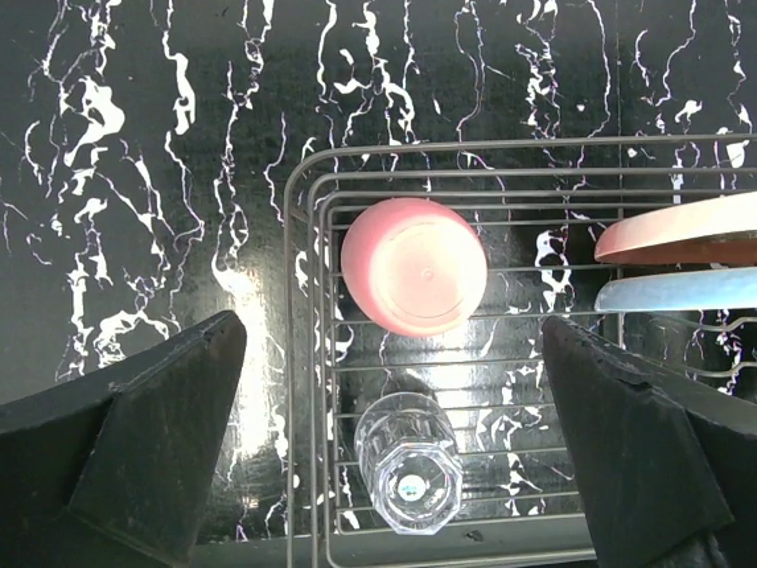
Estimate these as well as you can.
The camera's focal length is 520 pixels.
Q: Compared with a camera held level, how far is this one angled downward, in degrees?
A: Approx. 85°.
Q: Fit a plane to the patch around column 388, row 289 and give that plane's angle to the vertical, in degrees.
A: Approx. 86°.
